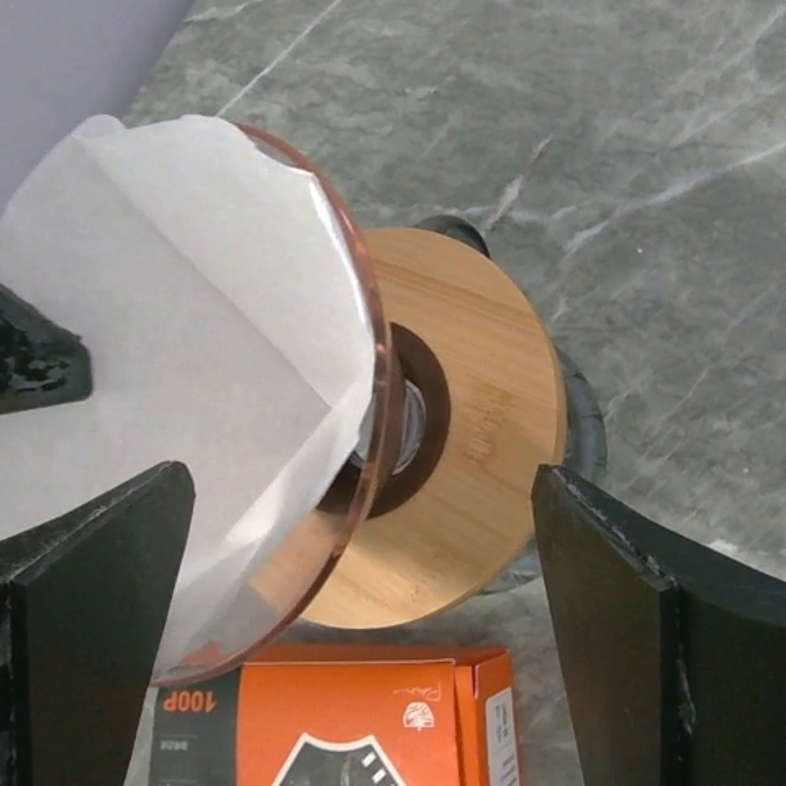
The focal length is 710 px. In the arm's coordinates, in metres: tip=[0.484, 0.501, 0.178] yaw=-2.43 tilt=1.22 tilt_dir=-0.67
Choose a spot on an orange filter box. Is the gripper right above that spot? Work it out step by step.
Orange filter box: pixel (331, 713)
Going straight down, the gripper lands at: (361, 478)
Gap right in the image ≈ -0.070 m
Gap up in the image ≈ -0.061 m
Image right, in the arm's axes = (cos(yaw), sin(yaw)) = (cos(-2.43), sin(-2.43)) = (-0.757, -0.653)
Image up, in the arm's axes = (-sin(yaw), cos(yaw)) = (0.653, -0.757)
Move = gap right · image right + gap up · image up = -0.070 · (-0.757, -0.653) + (-0.061) · (0.653, -0.757) = (0.013, 0.092) m
Target = tip + move = (0.484, 0.501) + (0.013, 0.092) = (0.497, 0.593) m
Distance to move = √(0.013² + 0.092²) = 0.093 m
Lined up (within 0.02 m)? 0.093 ≥ 0.02, so no
